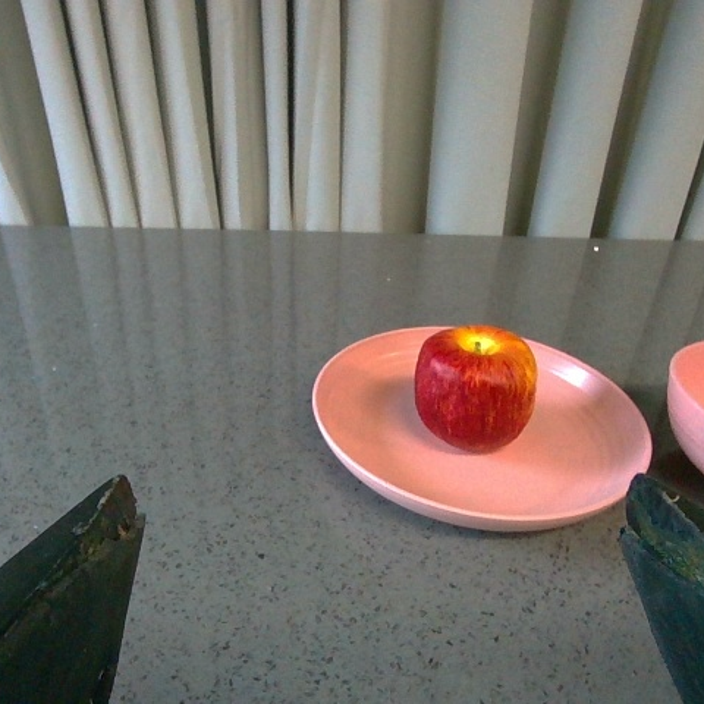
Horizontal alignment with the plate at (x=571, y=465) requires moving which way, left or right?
Right
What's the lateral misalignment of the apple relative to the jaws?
Right by 0.075 m
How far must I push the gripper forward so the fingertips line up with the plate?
0.184 m
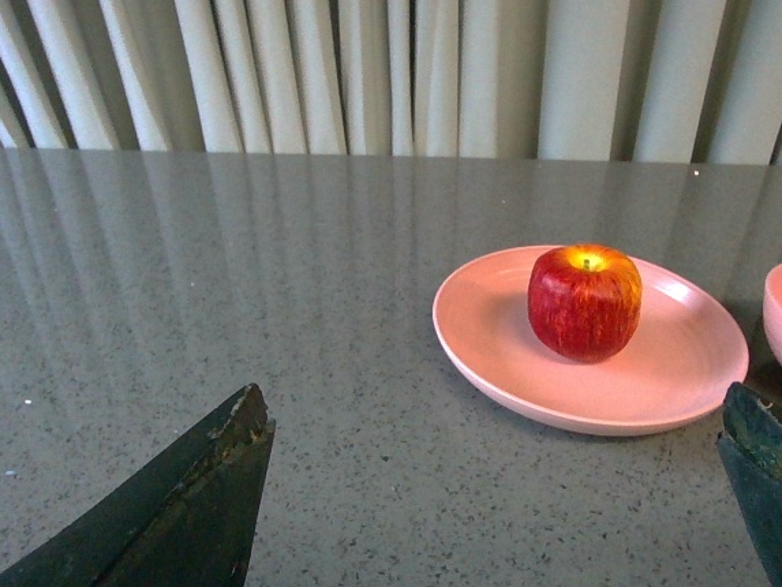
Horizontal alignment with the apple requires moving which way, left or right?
Right
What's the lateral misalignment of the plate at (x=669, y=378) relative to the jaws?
Right by 0.135 m
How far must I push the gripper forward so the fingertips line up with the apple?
0.190 m
